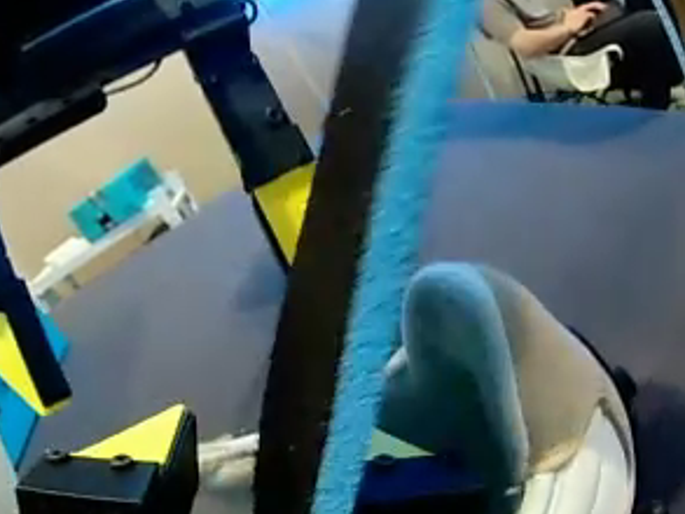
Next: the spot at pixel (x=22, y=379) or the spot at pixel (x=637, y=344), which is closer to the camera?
Between the spot at pixel (x=22, y=379) and the spot at pixel (x=637, y=344), the one closer to the camera is the spot at pixel (x=22, y=379).

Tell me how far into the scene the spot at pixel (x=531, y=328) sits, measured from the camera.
The distance between the lens and the spot at pixel (x=531, y=328) is 3.7 inches.

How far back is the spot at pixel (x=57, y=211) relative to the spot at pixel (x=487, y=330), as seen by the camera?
The spot at pixel (x=57, y=211) is farther from the camera than the spot at pixel (x=487, y=330) by 85.1 inches.

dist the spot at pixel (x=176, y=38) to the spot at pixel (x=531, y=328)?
The distance separating the spot at pixel (x=176, y=38) and the spot at pixel (x=531, y=328) is roughly 5.1 inches.

